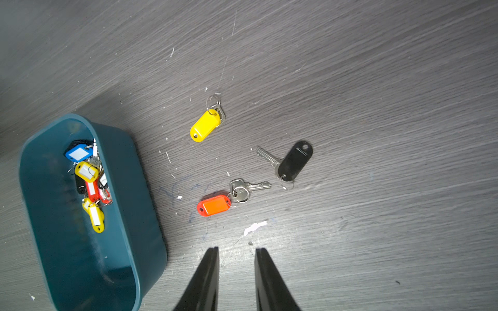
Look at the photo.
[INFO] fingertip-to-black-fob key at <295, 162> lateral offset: Right 6cm.
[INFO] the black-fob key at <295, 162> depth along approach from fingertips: 12cm.
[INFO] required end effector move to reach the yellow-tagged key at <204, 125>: Left 5cm; up 2cm; forward 16cm.
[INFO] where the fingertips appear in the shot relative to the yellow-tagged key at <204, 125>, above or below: Below.
